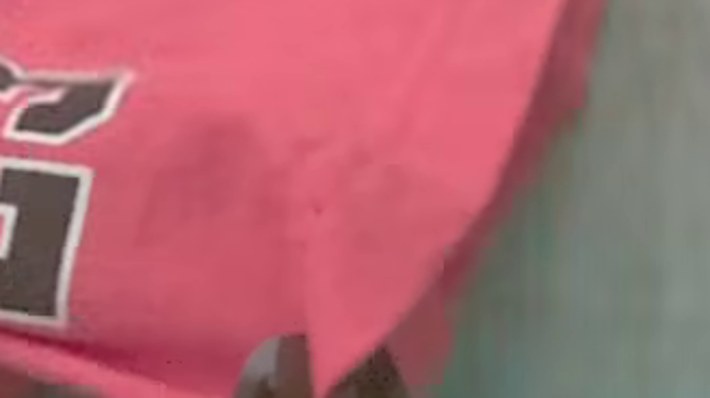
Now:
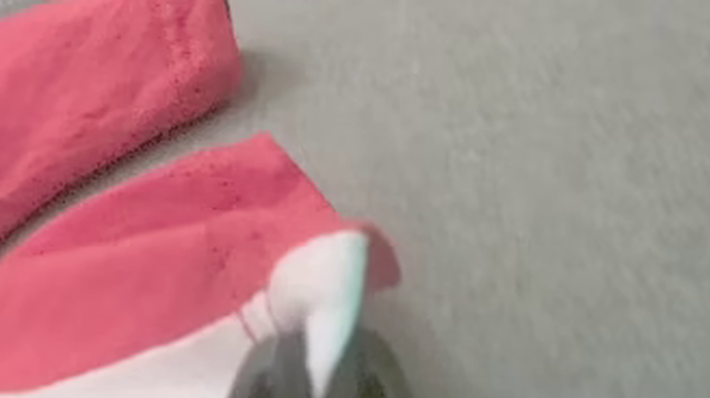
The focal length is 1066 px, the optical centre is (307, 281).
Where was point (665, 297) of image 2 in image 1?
out of view
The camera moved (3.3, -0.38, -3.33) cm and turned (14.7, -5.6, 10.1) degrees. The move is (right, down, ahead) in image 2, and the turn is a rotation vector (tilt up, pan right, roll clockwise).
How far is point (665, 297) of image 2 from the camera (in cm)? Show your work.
In image 1: out of view, so can't triangulate
Estimated depth ≈ 18.5 cm
